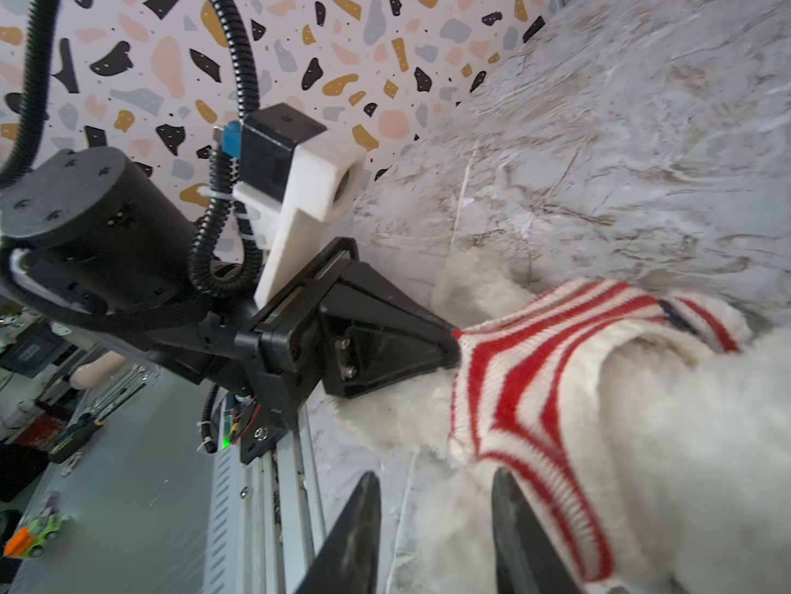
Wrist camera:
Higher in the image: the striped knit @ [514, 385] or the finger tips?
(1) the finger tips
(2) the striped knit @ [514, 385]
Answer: 2
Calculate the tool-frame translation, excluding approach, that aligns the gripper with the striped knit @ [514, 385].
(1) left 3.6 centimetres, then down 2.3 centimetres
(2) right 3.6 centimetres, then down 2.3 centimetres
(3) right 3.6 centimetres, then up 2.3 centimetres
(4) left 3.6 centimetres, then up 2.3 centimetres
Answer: 2
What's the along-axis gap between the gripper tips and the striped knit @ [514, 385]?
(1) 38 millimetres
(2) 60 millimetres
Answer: 2
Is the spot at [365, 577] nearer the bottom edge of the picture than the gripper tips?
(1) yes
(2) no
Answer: 1
